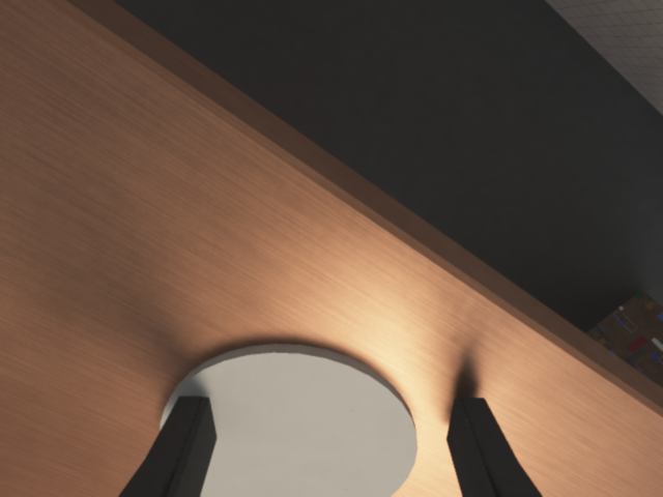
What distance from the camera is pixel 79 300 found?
0.12m

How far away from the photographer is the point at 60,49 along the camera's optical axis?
8.8 centimetres

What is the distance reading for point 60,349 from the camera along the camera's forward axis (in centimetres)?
12.8

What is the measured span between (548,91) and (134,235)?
90.3 centimetres

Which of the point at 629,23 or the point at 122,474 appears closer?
the point at 122,474

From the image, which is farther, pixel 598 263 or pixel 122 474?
pixel 598 263

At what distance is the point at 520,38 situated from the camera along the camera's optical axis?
2.498 ft

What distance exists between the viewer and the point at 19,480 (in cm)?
16.1

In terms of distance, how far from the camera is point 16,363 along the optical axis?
132mm

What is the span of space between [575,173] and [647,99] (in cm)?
18.2

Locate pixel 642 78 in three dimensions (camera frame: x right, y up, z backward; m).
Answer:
(0.568, 0.311, -0.732)

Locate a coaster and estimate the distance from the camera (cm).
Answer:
(301, 425), 13.6 cm

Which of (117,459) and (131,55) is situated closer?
(131,55)

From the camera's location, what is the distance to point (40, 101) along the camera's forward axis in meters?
0.09

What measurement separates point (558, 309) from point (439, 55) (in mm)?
705

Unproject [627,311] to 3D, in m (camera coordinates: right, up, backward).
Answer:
(0.746, -0.158, -1.012)

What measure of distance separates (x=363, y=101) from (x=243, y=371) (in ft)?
2.55

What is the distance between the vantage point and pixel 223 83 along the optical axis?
0.369ft
